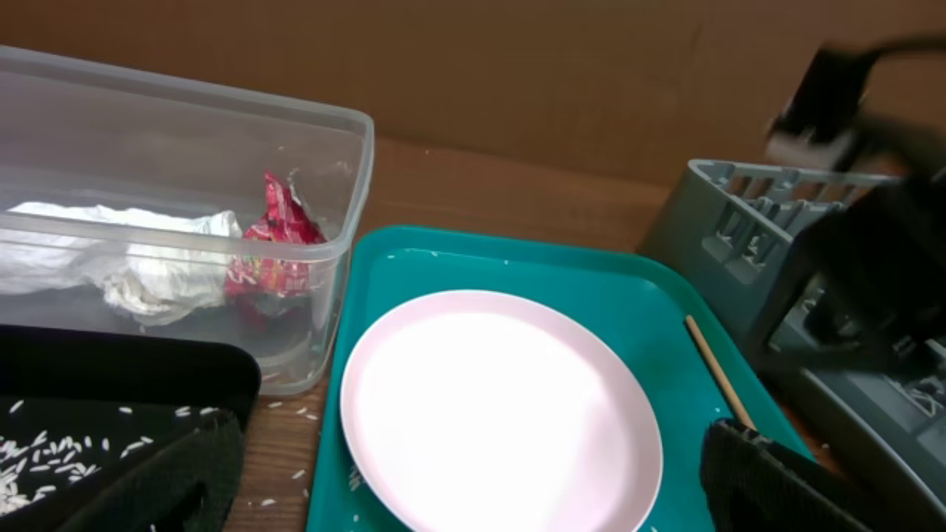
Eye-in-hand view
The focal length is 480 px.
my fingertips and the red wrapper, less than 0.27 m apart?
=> Yes
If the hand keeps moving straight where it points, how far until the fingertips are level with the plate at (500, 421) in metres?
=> Along the gripper's pointing direction, the plate lies ahead of the fingertips by 0.144 m.
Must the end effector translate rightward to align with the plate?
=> Yes
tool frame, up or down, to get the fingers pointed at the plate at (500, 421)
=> In the end effector's frame, the vertical direction toward the plate at (500, 421) is down.
